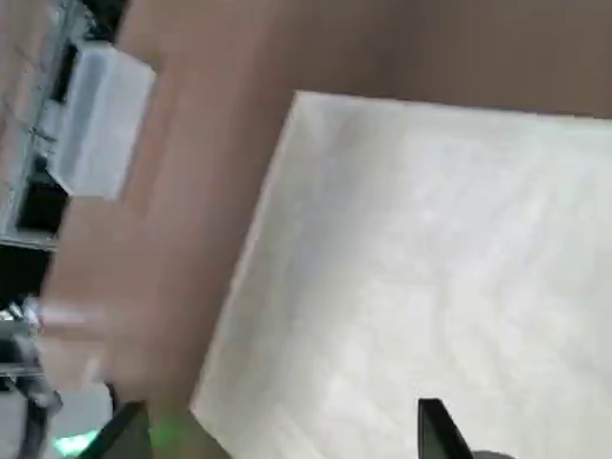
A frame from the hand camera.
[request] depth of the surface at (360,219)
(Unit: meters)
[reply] It's roughly 0.483 meters from the lens.
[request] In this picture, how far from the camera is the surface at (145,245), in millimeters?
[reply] Approximately 864 millimeters.
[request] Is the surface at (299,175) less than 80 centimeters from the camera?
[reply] Yes.
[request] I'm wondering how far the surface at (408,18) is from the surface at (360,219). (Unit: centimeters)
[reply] It comes to 21.9 centimeters.
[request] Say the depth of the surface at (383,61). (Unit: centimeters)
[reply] Maybe 50.1 centimeters.
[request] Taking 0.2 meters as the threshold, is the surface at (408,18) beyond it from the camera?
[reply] Yes.
